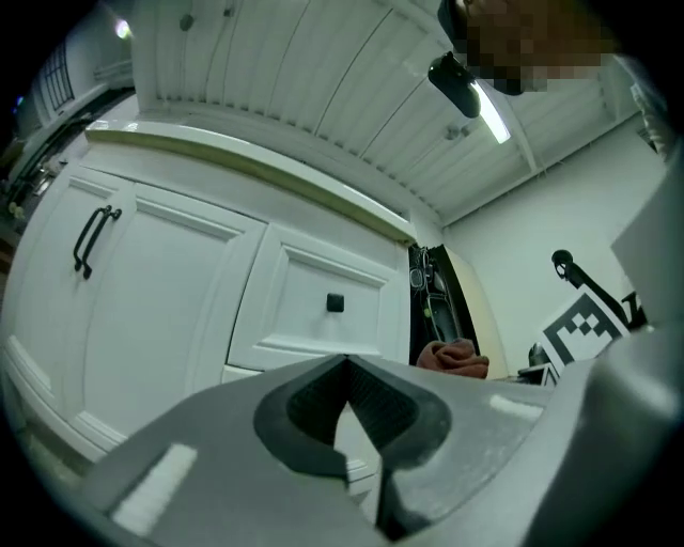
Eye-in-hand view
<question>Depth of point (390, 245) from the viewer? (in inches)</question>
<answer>15.8 in</answer>
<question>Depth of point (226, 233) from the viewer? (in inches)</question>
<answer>8.7 in</answer>
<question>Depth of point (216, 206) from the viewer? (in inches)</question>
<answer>8.7 in</answer>
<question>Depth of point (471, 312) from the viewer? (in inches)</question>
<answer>54.9 in</answer>
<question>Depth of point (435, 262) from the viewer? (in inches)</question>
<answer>49.9 in</answer>
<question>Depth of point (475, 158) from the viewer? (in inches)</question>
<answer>59.3 in</answer>
